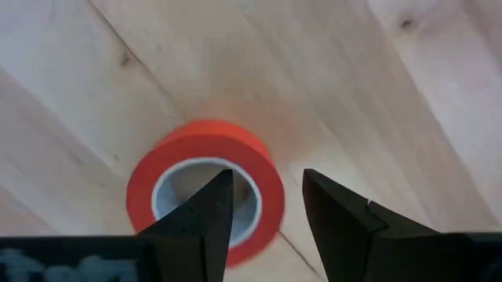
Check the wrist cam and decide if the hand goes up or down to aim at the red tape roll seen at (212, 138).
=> Up.
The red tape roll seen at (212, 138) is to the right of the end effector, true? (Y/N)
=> N.
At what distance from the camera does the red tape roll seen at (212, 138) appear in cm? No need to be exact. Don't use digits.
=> Nine centimetres.
